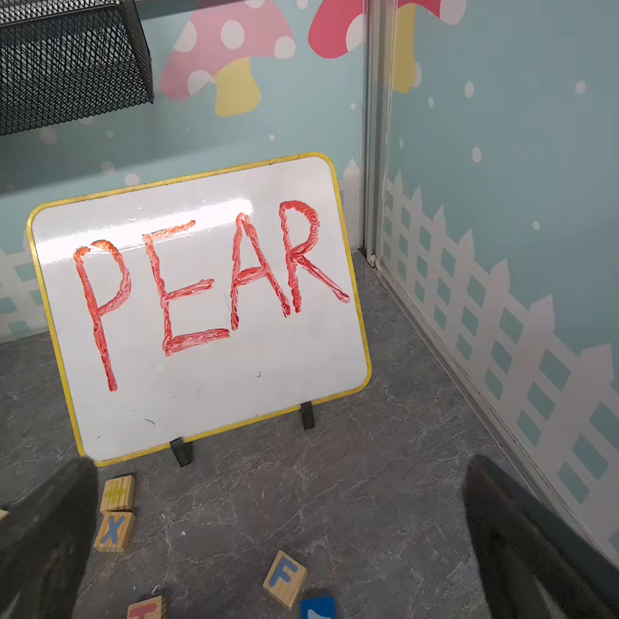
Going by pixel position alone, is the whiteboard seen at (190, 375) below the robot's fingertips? No.
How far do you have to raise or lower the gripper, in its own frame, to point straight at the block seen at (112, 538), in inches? Move 12.1 in down.
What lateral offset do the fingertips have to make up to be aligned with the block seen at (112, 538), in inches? It comes to 6.8 in left.
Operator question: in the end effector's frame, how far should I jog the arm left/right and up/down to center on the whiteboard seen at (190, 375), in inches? It's 4.3 in left and 8.2 in down.
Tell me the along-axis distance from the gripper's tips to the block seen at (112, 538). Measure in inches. Something like 6.5 in.
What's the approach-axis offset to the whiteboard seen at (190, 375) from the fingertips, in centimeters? 28.1 cm along the approach axis.
